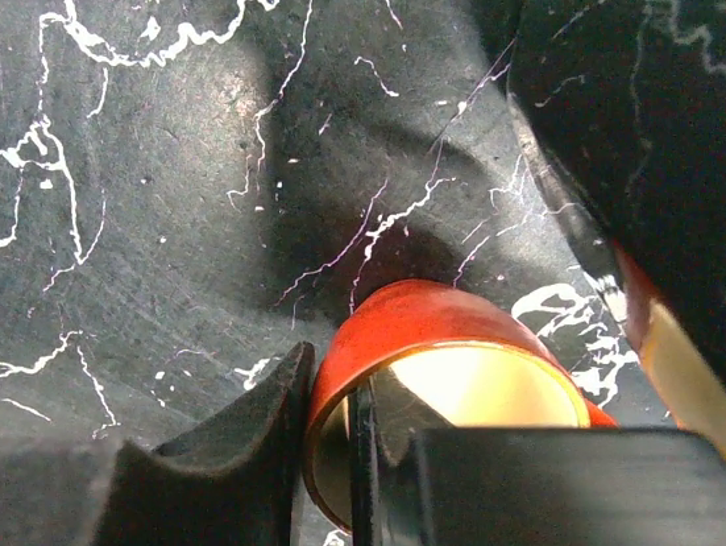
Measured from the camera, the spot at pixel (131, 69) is 12.3cm away.
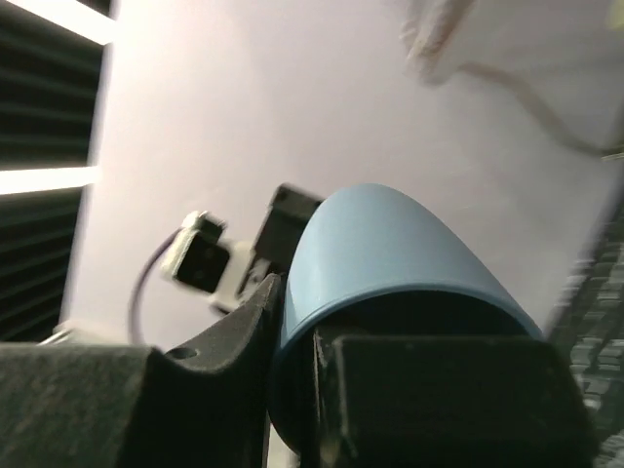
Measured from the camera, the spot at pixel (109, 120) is 73.3cm away.
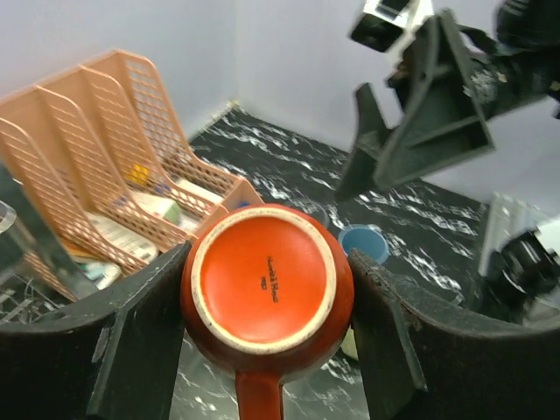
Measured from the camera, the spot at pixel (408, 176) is 23.2cm away.
